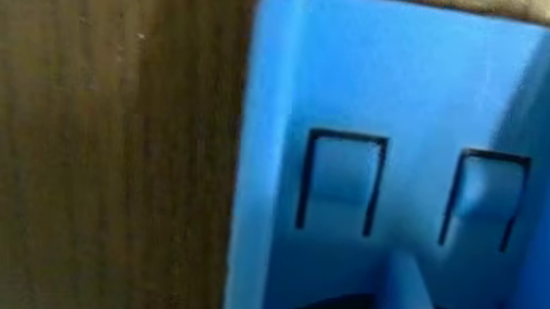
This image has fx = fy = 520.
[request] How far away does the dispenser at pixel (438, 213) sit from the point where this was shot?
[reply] Approx. 7.5 cm.
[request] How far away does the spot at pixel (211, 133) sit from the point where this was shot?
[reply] Approx. 8.3 cm.
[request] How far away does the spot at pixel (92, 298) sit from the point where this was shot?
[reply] Approx. 9.3 cm.
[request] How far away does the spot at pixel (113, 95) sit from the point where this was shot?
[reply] Approx. 8.2 cm.
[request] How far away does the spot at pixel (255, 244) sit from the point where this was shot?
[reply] Approx. 6.6 cm.
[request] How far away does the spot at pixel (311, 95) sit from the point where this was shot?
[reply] Approx. 7.0 cm.
